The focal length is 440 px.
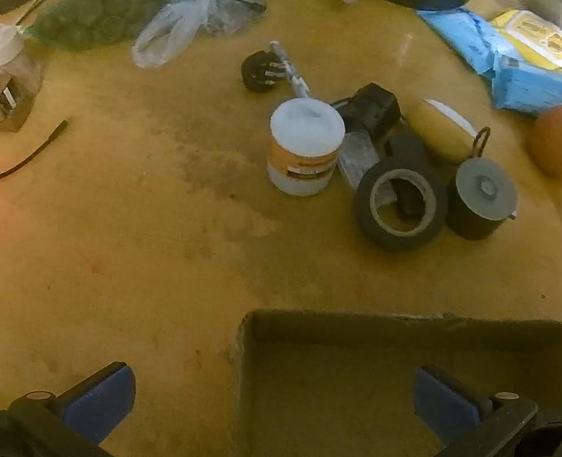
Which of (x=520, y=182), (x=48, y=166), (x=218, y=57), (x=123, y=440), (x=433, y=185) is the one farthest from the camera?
(x=218, y=57)

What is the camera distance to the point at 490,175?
13.09 inches

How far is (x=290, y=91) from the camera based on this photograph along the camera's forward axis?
0.406m

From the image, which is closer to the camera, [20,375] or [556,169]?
[20,375]

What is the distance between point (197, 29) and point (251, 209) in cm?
22.3

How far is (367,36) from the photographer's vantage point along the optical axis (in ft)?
1.502

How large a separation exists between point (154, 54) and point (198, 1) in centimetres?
8.0

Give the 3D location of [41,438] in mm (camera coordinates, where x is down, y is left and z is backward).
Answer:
(41, 48, -71)

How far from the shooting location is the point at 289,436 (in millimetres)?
266

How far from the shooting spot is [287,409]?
27.4 centimetres

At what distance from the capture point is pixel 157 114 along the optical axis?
1.257ft

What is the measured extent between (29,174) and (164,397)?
232 millimetres

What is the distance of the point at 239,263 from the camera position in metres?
0.325

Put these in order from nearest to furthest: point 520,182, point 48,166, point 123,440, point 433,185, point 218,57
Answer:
point 123,440
point 433,185
point 48,166
point 520,182
point 218,57

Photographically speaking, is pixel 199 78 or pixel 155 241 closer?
pixel 155 241

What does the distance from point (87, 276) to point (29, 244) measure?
0.209ft

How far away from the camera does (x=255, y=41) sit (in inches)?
17.22

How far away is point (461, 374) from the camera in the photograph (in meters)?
0.292

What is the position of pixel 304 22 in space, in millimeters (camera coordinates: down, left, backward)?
(-235, -27, -460)

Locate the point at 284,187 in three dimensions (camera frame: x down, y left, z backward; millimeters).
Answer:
(-32, -3, -347)

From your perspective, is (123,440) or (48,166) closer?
(123,440)

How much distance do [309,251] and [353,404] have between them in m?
0.118

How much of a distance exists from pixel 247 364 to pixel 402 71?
0.347 m
